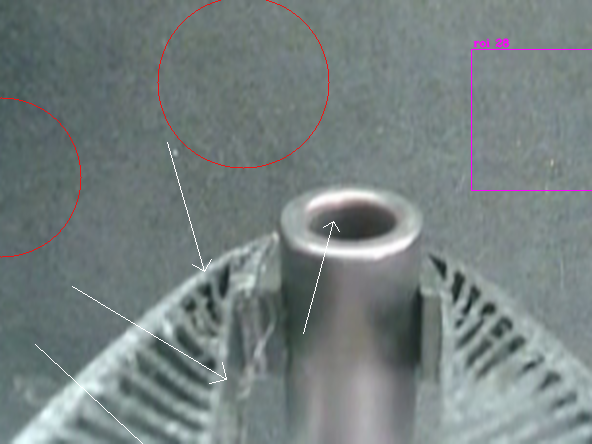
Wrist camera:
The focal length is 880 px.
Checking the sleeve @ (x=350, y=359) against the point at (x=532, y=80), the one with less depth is the sleeve @ (x=350, y=359).
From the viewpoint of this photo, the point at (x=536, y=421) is 0.10 meters away.
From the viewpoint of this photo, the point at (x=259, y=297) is 0.12 meters away.
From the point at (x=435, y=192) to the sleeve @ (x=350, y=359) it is 0.13 meters.
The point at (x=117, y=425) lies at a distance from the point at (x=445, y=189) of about 0.17 meters.
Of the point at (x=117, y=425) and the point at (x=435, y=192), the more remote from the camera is the point at (x=435, y=192).
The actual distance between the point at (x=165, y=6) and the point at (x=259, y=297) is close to 0.15 meters.
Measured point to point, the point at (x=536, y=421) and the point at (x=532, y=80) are 0.17 meters apart.
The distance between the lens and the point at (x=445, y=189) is 0.25 meters.
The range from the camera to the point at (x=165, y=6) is 0.25 meters.
